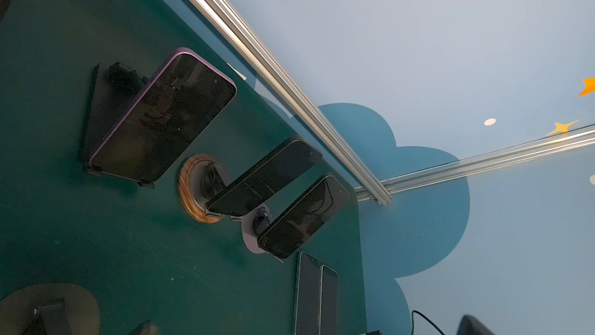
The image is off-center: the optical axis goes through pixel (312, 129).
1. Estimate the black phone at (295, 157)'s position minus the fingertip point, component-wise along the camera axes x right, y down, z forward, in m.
-0.015, -0.055, 0.254
